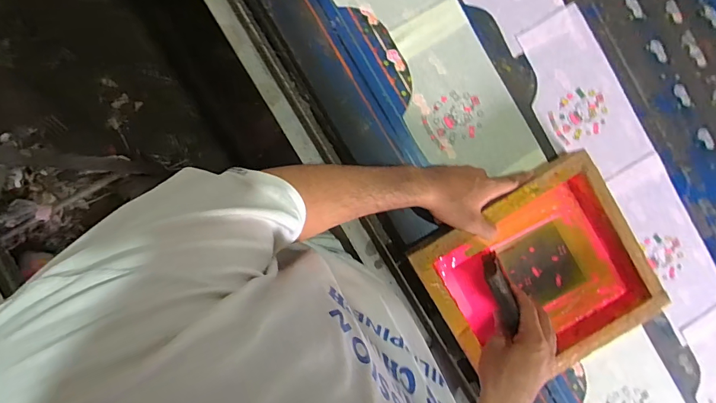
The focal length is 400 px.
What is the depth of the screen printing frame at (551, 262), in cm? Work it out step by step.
Endpoints: (449, 329), (626, 223)
Actual size ≈ 29.9 cm
Apparent size = √((626 - 449)² + (329 - 223)²) = 206 px
Depth = focal length × actual size / apparent size = 400 × 29.9 / 206 = 58.1 cm
